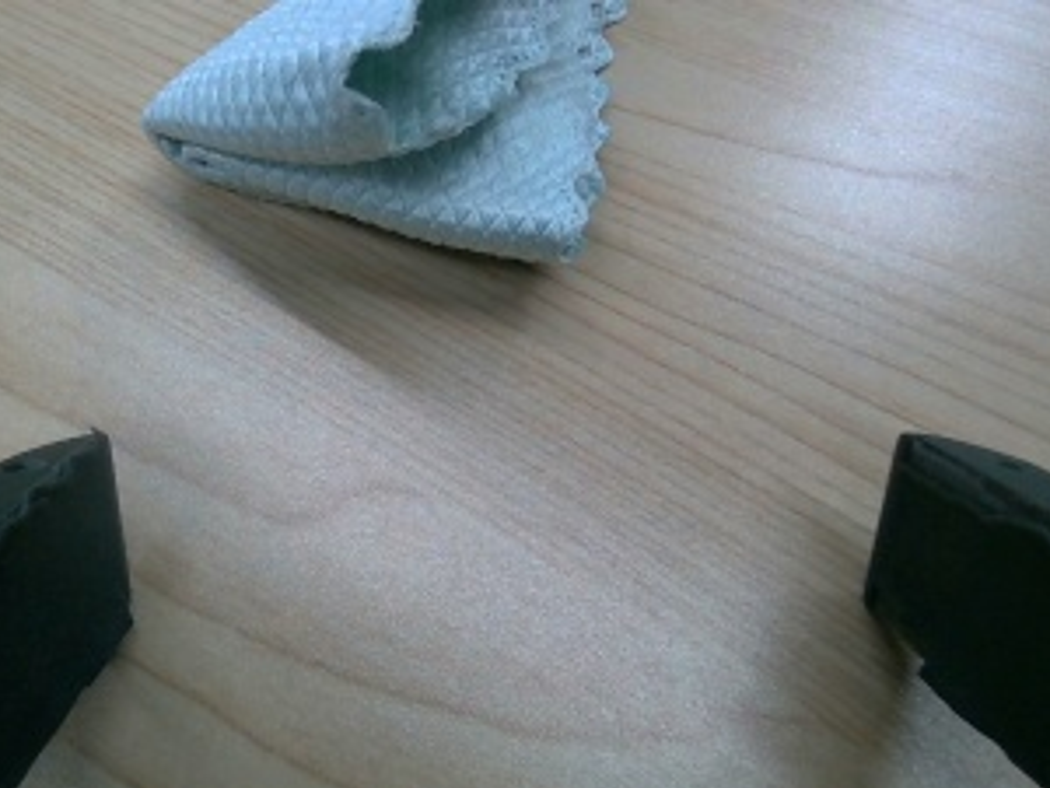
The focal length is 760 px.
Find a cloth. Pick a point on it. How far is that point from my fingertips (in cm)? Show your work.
Where the fingertips would meet: at (492, 464), depth ≈ 11.2 cm
Cloth: at (390, 113), depth ≈ 8.9 cm
Ahead = object depth − fingertip depth = 8.9 − 11.2 = -2.3 cm
Right of the fingertips ≈ -1.4 cm
Down from the fingertips ≈ -4.2 cm
Distance = √(ahead² + right² + down²) = √((-2.3)² + (-1.4)² + (-4.2)²) = 5.0 cm
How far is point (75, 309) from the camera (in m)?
0.112
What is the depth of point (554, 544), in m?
0.095
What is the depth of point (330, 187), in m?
0.101
